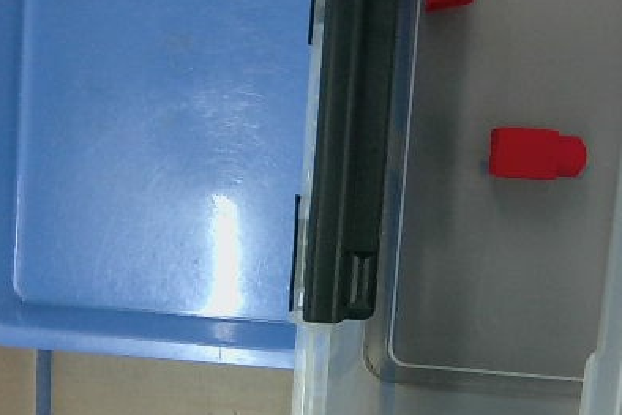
A grasp on the red block at pixel (x=521, y=153) requires a jaw opening of about 3 centimetres.
Along the camera's viewing axis, the red block at pixel (x=521, y=153) is 45 centimetres out.
Based on the photo, the length of the red block at pixel (x=521, y=153) is estimated at 6 centimetres.
